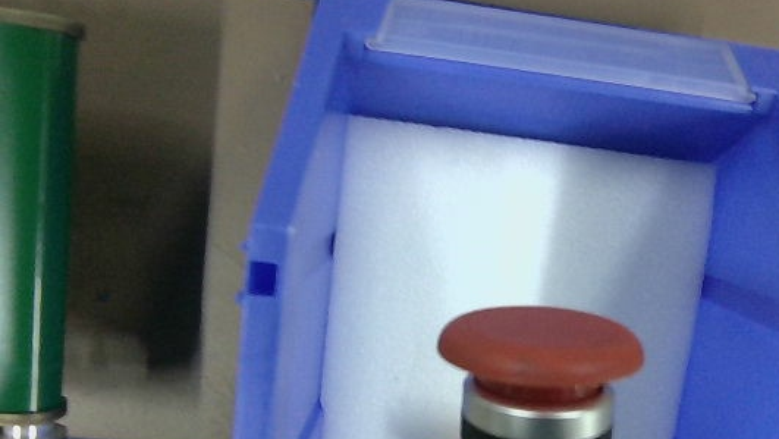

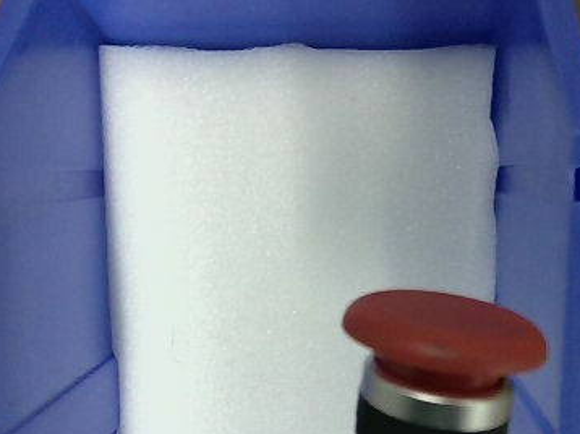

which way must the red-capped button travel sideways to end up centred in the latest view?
left
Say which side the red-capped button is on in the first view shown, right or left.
right
